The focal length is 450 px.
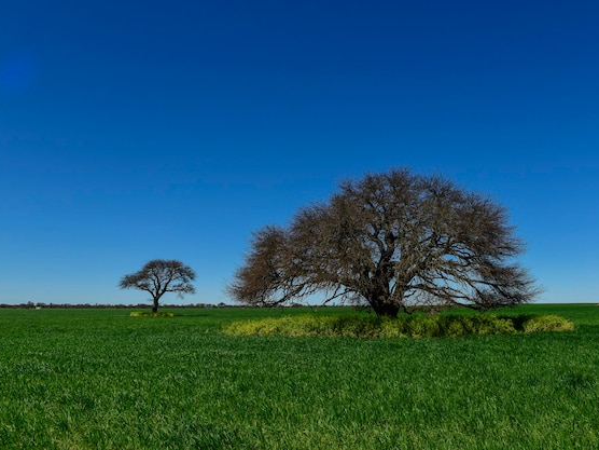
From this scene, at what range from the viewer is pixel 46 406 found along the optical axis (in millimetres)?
9322

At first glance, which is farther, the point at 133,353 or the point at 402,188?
the point at 402,188

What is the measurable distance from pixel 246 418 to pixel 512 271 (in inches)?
985

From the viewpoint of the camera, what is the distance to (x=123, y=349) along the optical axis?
21780mm

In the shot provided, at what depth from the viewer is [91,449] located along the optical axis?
6802mm

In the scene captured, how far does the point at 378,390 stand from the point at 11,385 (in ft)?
30.5

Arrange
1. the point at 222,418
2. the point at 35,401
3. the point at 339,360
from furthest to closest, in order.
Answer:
the point at 339,360, the point at 35,401, the point at 222,418

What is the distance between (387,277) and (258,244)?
10079 millimetres

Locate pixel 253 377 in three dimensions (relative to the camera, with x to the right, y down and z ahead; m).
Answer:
(-1.26, 4.21, 12.60)

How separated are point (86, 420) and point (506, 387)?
8971 mm

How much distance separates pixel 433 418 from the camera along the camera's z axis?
7895 millimetres

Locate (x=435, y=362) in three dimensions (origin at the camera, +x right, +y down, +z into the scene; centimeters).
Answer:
(458, 460, 1512)

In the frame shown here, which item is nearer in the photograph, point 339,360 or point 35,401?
point 35,401

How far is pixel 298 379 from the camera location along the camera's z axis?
12137 millimetres

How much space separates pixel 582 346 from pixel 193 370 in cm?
1742

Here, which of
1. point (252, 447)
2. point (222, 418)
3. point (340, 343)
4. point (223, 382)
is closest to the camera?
point (252, 447)

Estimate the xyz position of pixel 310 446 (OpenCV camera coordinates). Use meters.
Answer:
(0.17, 3.16, 6.49)

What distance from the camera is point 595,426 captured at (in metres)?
7.24

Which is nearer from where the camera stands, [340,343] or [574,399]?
[574,399]

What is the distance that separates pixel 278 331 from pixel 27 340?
1528cm

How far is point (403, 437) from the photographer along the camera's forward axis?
263 inches

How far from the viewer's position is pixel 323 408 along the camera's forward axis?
28.4ft

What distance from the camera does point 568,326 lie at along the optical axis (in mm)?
31952
